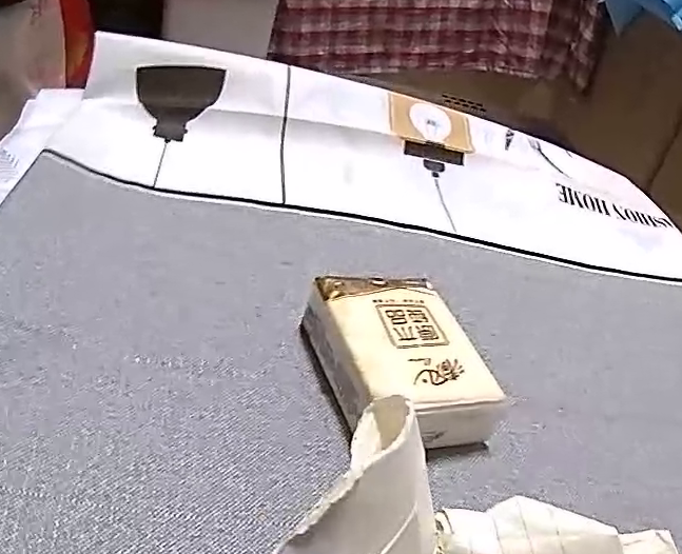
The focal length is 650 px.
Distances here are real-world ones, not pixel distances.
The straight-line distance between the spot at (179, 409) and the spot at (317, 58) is 108.8 cm.
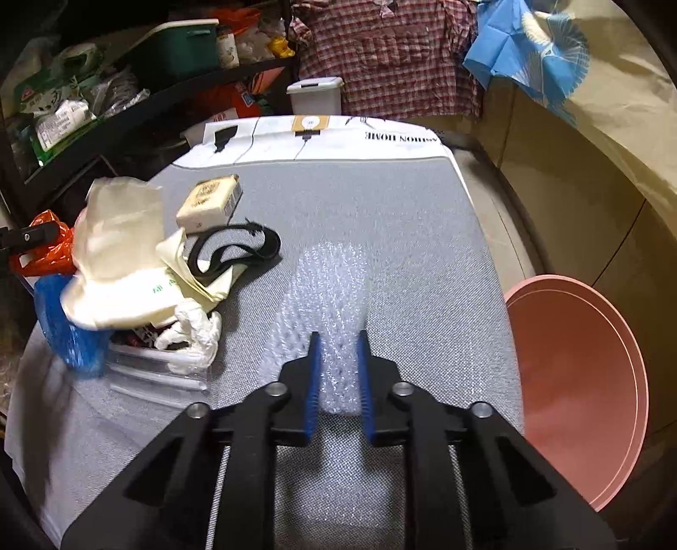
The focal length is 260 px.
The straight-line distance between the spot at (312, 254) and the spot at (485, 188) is 96.4 cm.
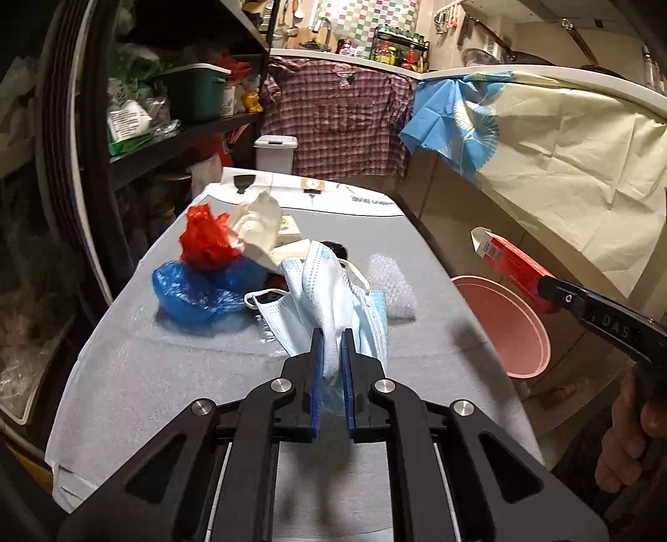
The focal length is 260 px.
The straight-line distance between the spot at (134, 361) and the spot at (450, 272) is 98.6 cm.
